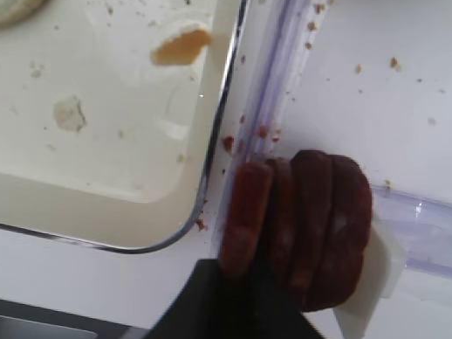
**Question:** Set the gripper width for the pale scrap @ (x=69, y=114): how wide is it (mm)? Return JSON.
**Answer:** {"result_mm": 11}

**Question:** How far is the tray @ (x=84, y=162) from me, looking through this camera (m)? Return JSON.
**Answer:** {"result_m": 0.180}

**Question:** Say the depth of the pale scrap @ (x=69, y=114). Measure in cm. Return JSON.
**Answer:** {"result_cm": 17.1}

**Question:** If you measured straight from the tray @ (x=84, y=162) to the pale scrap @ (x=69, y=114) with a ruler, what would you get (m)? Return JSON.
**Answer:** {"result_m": 0.021}

